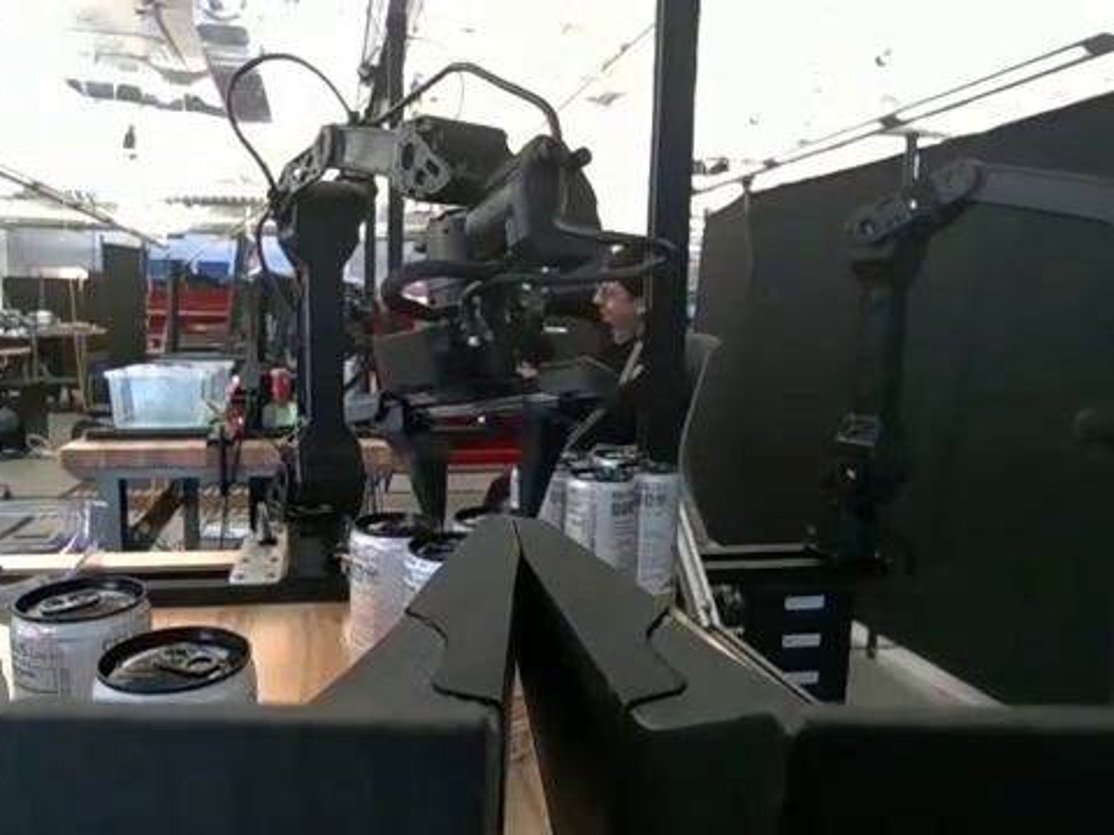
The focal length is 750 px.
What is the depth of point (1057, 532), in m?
1.942
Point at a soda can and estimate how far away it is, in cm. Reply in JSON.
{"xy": [182, 664], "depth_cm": 28.0}
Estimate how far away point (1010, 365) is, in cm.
206.3
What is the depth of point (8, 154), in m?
4.461
